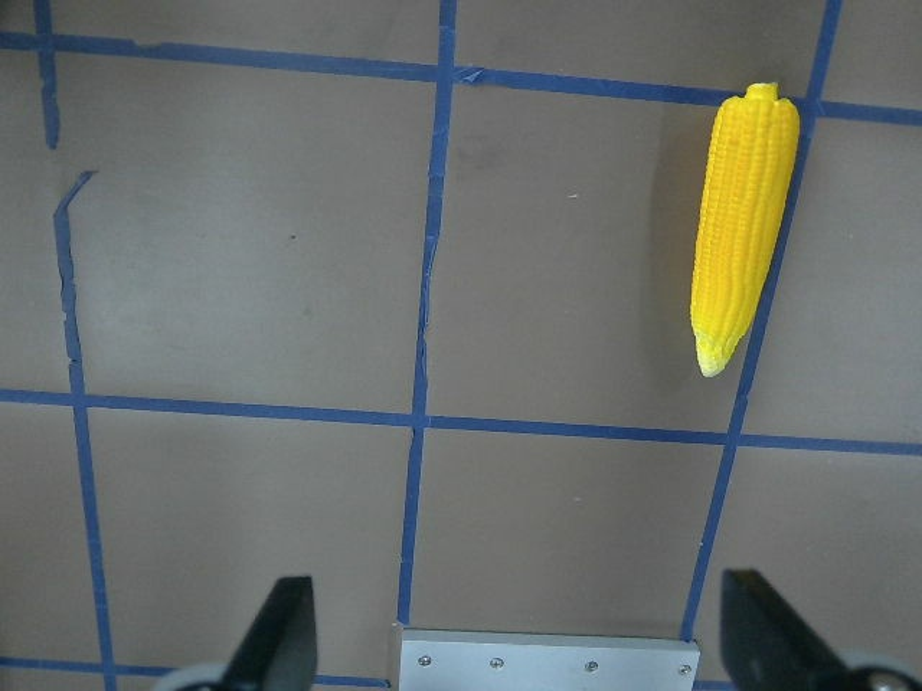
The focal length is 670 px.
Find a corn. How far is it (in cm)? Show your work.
Position in the image: (757, 125)
Edges: (711, 375), (764, 84)
Size in the image = √((764 - 711)² + (375 - 84)²) = 296 px
True size ≈ 18.5 cm
Depth = focal length · true size / size in the image = 670 · 18.5 / 296 = 41.9 cm
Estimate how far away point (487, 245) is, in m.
0.448
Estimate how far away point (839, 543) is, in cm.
53.4
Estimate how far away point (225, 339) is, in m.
0.464
